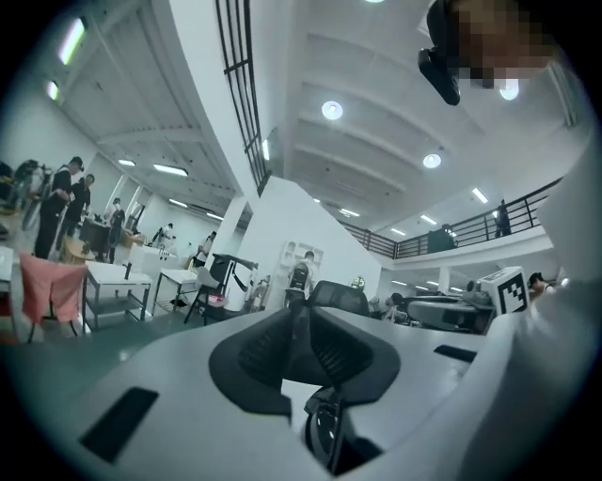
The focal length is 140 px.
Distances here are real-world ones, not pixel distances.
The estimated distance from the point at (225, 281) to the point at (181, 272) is 0.98 metres.
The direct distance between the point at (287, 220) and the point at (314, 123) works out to 4.47 metres.
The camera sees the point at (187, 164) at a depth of 2.96 metres.
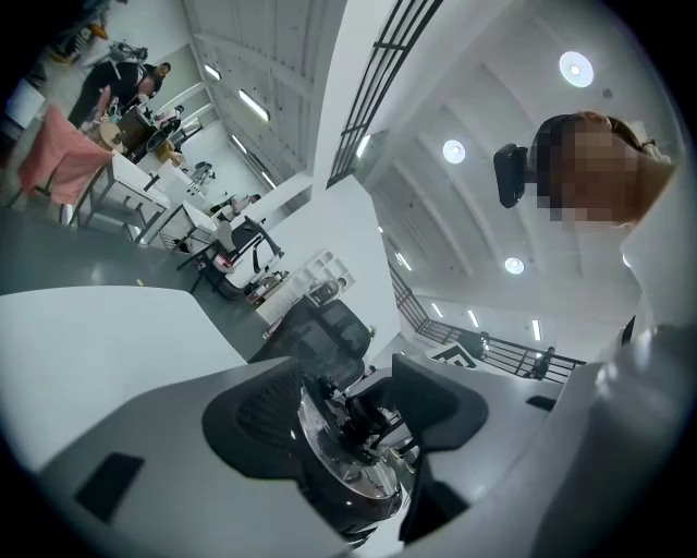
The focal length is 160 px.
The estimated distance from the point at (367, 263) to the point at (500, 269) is 6.02 metres.
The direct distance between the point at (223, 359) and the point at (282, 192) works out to 3.30 metres.
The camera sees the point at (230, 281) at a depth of 2.27 metres.
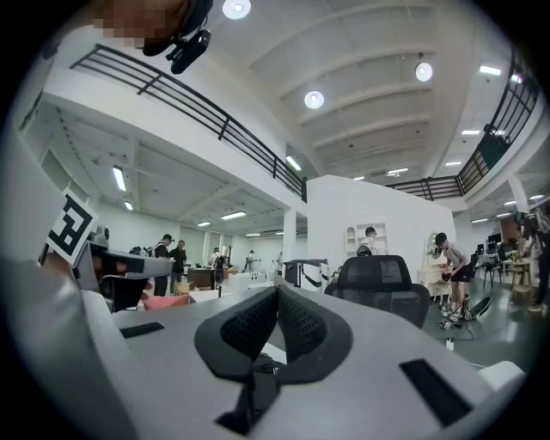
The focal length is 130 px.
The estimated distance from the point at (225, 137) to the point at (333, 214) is 3.56 metres.
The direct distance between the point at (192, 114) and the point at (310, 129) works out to 5.52 metres.
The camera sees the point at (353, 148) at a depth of 6.03 metres.
